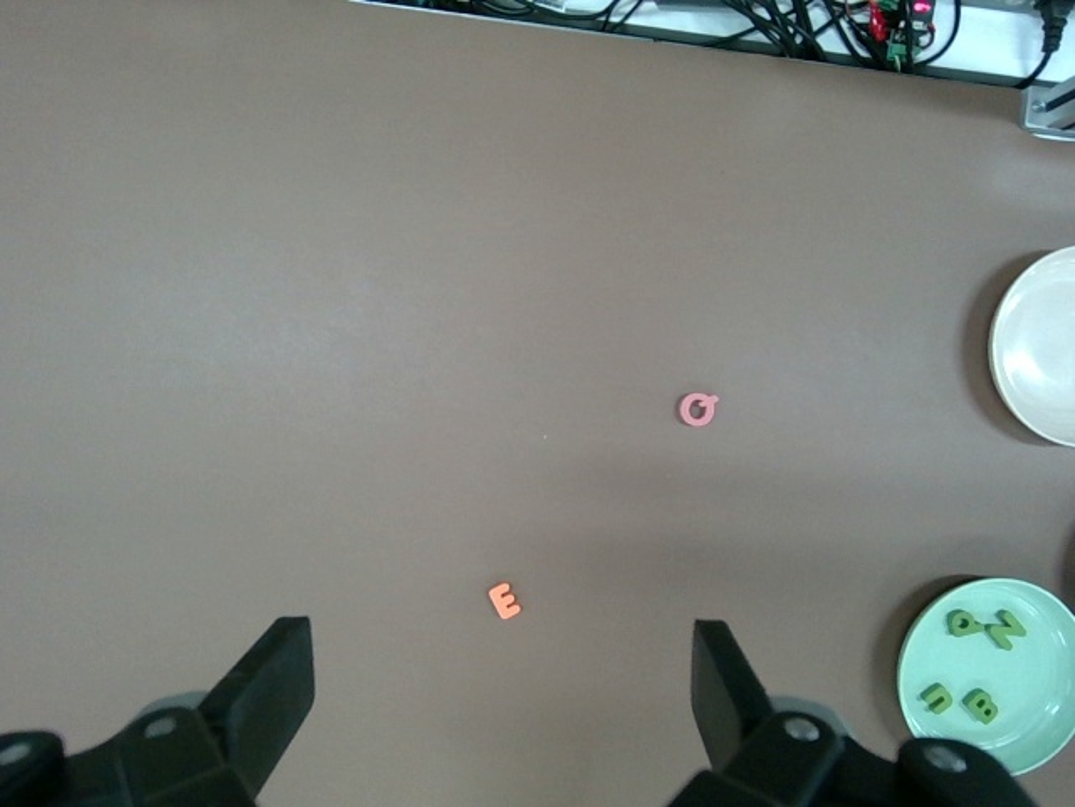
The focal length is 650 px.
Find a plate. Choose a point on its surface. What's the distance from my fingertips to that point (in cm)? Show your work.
Where the fingertips would meet: at (502, 657), depth ≈ 16.4 cm
Plate: at (1032, 340), depth ≈ 65.2 cm
Forward = object depth − fingertip depth = 65.2 − 16.4 = 48.8 cm
Right of the fingertips ≈ 50.5 cm
Down from the fingertips ≈ -13.3 cm
Total distance = √(forward² + right² + down²) = √(48.8² + 50.5² + (-13.3)²) = 71.5 cm
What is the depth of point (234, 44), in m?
0.599
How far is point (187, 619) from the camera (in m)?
0.609
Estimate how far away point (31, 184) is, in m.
0.590
